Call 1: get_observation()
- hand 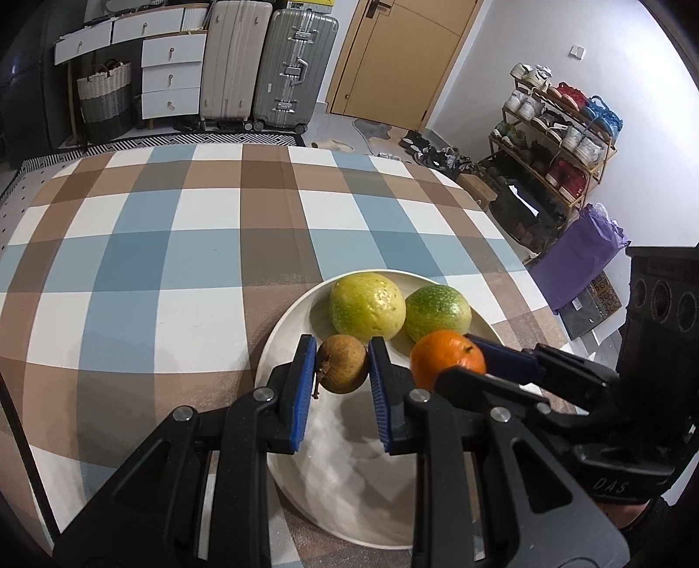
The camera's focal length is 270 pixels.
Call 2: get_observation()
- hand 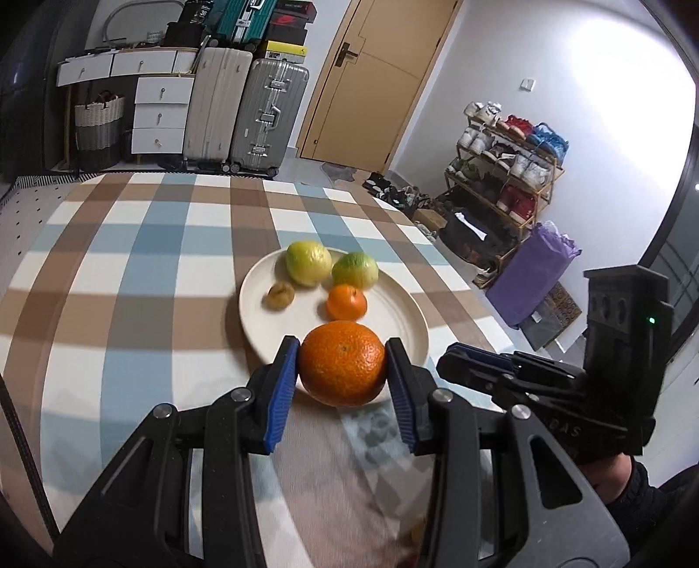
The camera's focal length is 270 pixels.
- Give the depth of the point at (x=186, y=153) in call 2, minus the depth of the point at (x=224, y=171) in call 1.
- 1047 mm
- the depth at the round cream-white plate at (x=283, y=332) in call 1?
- roughly 154 mm
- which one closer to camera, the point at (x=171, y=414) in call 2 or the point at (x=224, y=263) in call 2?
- the point at (x=171, y=414) in call 2
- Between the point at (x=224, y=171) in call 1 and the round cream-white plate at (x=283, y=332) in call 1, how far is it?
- roughly 225 mm
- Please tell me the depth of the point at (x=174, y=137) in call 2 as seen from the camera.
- roughly 1228 mm
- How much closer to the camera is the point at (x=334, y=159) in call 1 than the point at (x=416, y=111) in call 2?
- 1802 mm
